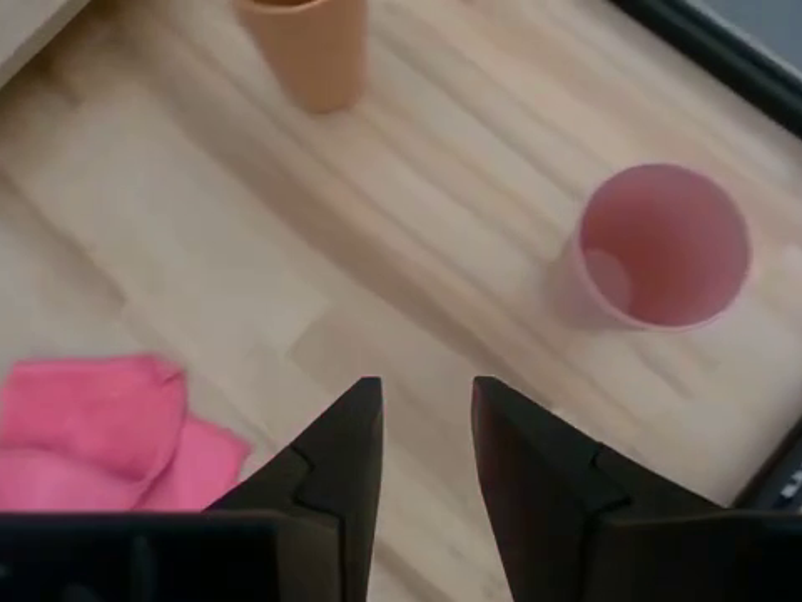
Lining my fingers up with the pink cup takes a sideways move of 15 cm right.
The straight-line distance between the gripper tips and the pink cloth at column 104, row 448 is 31 cm.
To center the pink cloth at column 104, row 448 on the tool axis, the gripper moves 19 cm left and 15 cm down.
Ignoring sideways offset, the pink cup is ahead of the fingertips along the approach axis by 21 cm.
